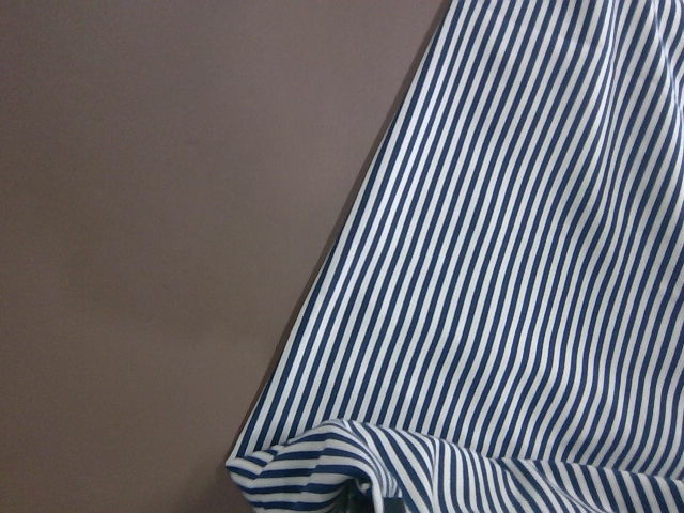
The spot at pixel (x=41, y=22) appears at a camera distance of 22.9 cm.
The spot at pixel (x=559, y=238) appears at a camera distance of 26.7 cm.
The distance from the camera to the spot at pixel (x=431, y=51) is 25.3 cm.
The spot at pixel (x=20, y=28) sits 22.7 cm from the camera.
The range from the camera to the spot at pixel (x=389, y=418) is 24.2 cm.
